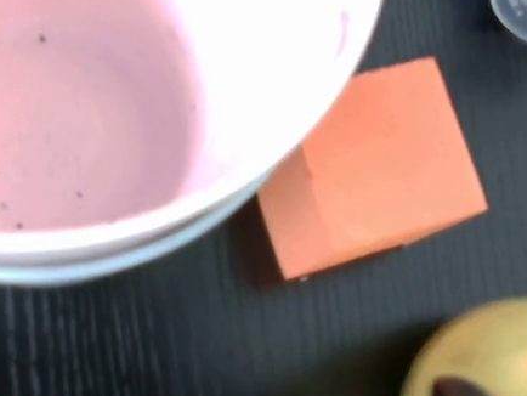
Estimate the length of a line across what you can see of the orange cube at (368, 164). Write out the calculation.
Physical size: about 4.6 cm
Edge pixels: (258, 204), (462, 131)
Size in pixels = sqrt((462 - 258)^2 + (204 - 131)^2) = 217 px
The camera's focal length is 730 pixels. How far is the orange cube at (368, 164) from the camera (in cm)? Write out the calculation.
Distance = focal length * physical size / size in pixels = 730 * 4.6 / 217 = 15.5 cm
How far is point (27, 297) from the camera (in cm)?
15.9
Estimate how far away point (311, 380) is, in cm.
17.0
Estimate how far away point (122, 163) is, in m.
0.154
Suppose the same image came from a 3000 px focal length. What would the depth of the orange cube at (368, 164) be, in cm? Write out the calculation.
Distance = focal length * physical size / size in pixels = 3000 * 4.6 / 217 = 63.6 cm
